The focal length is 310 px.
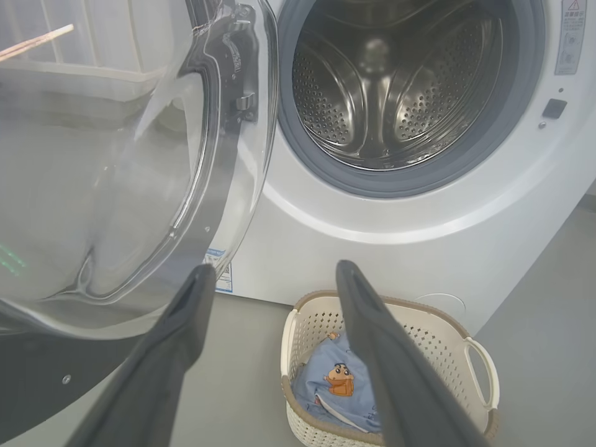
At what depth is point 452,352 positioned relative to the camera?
0.49m

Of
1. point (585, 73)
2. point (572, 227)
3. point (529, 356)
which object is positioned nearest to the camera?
point (585, 73)

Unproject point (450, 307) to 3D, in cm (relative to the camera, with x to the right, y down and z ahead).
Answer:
(27.4, 15.0, 56.8)

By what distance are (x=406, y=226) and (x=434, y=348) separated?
0.695 ft

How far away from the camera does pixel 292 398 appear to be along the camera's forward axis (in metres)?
0.37

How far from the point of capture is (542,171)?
402 millimetres

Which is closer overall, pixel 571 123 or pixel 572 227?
pixel 571 123

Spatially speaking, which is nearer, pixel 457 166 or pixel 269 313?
pixel 457 166

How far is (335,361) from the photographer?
0.45 metres

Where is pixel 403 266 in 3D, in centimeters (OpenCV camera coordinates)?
(17.4, 7.2, 52.1)

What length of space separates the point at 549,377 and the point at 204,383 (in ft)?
2.05

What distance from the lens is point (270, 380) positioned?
51.6cm

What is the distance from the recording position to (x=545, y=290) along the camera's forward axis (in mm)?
773

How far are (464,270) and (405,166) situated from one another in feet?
0.65

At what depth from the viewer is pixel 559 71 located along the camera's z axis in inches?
13.47

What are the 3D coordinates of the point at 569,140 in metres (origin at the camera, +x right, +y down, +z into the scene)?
(0.330, -0.101, 0.375)

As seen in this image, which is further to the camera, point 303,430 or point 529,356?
point 529,356

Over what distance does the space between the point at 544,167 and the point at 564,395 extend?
444mm

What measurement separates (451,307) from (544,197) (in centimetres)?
24.4

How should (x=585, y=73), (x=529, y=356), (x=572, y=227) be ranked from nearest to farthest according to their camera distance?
1. (x=585, y=73)
2. (x=529, y=356)
3. (x=572, y=227)

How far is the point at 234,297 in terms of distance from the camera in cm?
63.9

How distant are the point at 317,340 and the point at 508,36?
1.631ft

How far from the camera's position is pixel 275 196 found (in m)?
0.47
